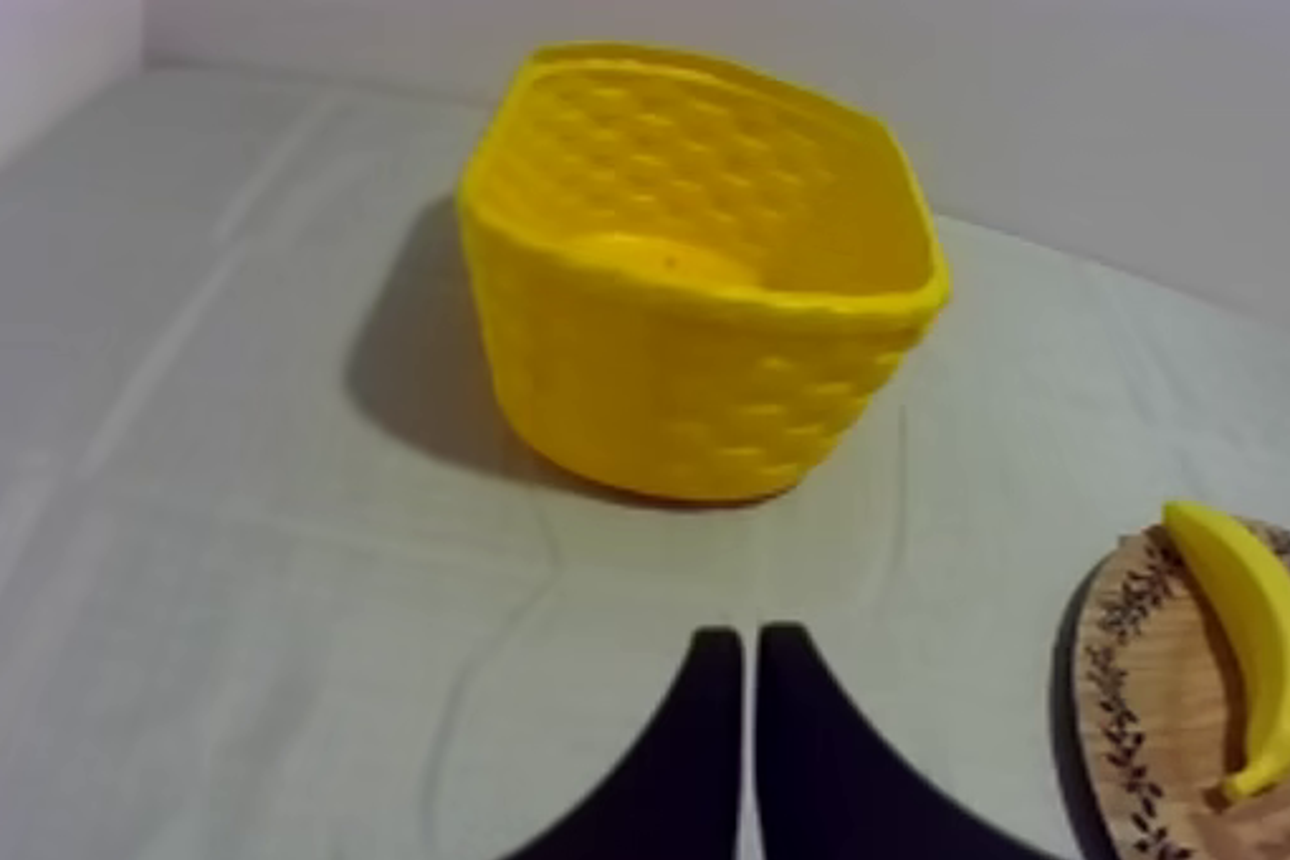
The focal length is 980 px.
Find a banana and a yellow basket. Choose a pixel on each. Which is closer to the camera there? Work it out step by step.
Banana: at (1245, 583), depth ≈ 41.4 cm
Yellow basket: at (651, 352), depth ≈ 33.6 cm
Compare the depths: 33.6 < 41.4
Closer: yellow basket
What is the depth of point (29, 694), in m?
0.260
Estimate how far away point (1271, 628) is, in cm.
39.4
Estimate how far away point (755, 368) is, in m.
0.346
